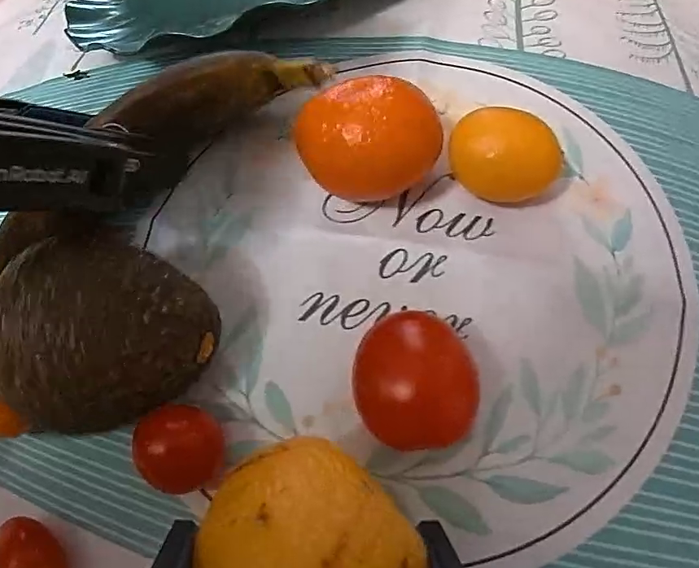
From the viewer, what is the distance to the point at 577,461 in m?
0.12

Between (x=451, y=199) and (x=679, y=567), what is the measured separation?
139 mm

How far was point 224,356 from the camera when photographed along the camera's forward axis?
0.16 metres

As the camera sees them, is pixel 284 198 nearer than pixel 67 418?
No

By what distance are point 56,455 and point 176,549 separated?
0.331 ft

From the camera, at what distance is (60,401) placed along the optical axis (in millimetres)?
120

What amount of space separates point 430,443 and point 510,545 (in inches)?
1.56

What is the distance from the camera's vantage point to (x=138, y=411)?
5.30 inches

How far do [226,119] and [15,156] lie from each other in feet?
0.31

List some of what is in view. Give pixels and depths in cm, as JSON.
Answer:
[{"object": "large red tomato", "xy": [414, 378], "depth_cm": 11.8}, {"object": "smaller yellow-orange fruit", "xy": [504, 154], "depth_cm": 14.4}, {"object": "small tomato", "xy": [178, 447], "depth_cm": 12.6}, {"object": "dark avocado", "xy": [97, 334], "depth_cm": 12.1}]

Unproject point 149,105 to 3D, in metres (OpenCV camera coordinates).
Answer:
(-0.072, -0.071, 0.169)

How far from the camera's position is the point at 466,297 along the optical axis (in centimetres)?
15.2

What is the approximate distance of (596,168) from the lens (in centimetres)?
16.6

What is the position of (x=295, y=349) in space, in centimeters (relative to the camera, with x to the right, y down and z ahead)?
(-1.7, 2.0, 15.4)

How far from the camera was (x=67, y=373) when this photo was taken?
4.67 inches

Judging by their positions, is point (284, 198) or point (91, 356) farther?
point (284, 198)

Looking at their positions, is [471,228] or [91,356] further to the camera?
[471,228]

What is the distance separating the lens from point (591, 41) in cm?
19.7
